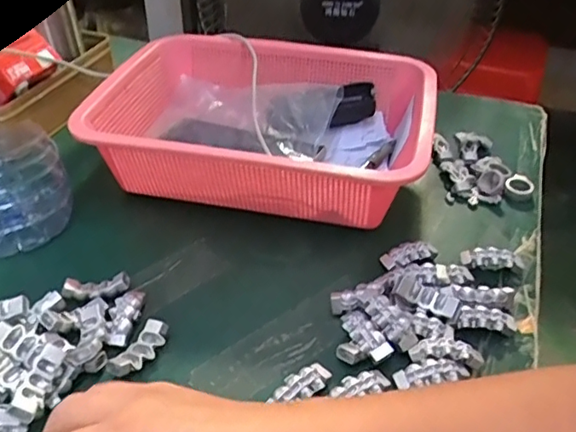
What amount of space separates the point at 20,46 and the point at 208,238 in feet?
0.875

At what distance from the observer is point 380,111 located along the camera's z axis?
1.916 feet

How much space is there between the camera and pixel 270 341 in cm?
40.1

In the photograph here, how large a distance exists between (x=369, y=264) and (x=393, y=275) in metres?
0.030

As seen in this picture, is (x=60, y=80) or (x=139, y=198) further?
(x=60, y=80)

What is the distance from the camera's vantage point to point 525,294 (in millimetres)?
438

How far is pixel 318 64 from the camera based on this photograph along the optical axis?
23.19 inches

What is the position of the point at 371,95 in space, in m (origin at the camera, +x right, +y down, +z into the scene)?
(0.082, -0.119, 0.557)

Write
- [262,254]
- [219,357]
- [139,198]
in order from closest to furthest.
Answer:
[219,357]
[262,254]
[139,198]

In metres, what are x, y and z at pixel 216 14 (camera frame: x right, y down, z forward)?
(-0.094, -0.262, 0.736)

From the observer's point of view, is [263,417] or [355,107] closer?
[263,417]

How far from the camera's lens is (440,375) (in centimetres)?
36.4

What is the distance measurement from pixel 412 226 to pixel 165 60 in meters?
0.315

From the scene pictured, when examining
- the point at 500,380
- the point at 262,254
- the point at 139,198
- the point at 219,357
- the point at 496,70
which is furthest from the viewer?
the point at 496,70

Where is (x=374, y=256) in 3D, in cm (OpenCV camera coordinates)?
(7.0, 3.3, 46.0)

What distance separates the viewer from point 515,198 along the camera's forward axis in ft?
1.722

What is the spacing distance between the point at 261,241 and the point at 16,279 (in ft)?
0.649

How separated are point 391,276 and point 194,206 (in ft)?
0.628

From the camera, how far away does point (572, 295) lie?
1.471m

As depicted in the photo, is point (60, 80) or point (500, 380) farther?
point (60, 80)

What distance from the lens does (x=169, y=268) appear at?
0.454 meters

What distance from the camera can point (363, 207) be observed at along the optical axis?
460 millimetres

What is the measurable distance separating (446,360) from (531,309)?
9.9 centimetres
